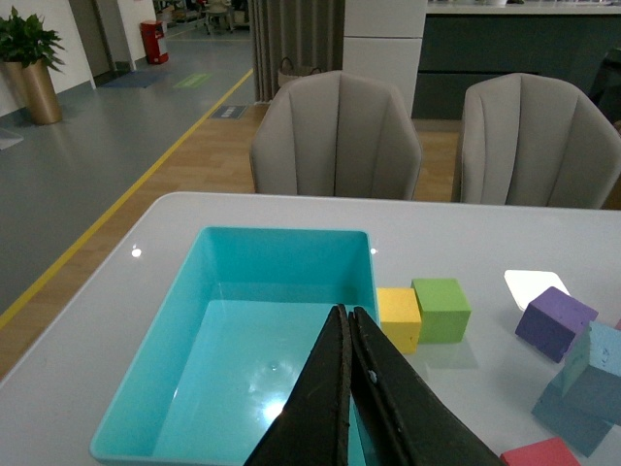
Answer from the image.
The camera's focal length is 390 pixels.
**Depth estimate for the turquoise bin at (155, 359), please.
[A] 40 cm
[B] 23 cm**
[A] 40 cm

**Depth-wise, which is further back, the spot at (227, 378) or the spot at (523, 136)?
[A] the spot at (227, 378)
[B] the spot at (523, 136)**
[B] the spot at (523, 136)

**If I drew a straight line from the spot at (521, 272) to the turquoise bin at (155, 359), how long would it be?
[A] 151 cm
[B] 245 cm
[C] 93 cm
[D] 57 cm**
[D] 57 cm

